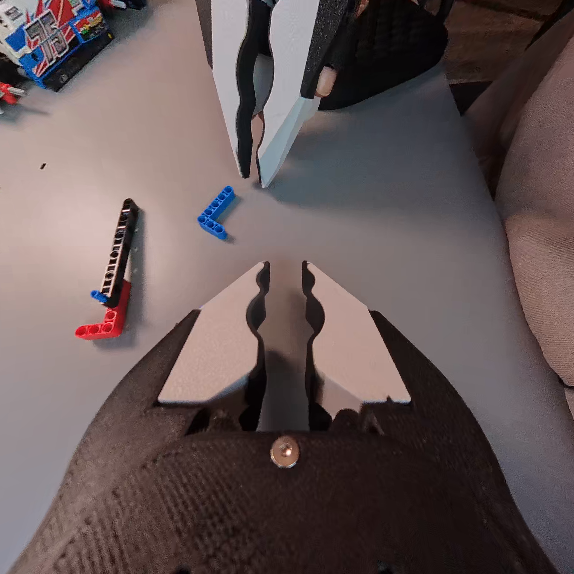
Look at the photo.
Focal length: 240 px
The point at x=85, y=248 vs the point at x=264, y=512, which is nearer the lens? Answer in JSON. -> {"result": "point at x=264, y=512"}
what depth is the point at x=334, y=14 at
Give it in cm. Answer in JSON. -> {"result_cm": 11.2}
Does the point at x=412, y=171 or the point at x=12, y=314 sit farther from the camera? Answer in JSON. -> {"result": "point at x=412, y=171"}
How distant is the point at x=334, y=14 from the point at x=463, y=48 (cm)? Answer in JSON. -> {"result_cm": 198.6}
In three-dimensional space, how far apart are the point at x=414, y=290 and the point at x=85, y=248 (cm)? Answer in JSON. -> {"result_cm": 23.9}
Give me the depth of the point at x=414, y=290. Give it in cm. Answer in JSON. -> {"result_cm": 16.7}
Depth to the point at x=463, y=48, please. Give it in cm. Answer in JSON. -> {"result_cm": 135.2}
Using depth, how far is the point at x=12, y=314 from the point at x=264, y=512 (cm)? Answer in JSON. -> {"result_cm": 21.6}
